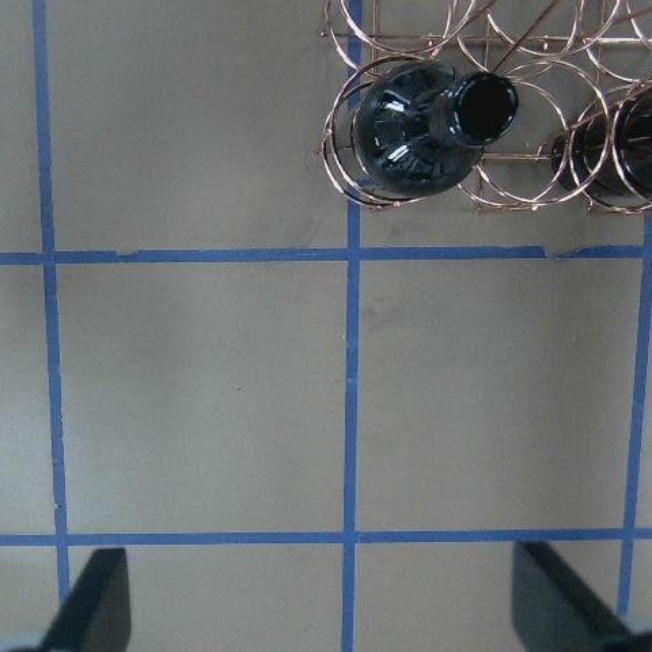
- the bottle at pixel <424, 122> along-axis distance ahead of gripper: 6.7 in
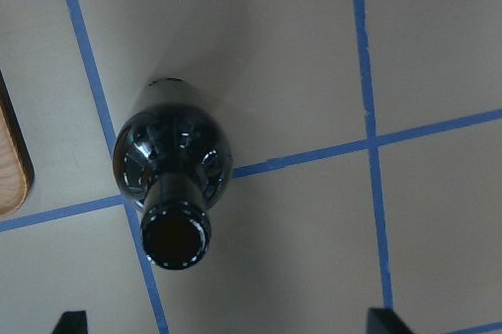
- the bottle along-axis distance ahead of gripper: 3.8 in
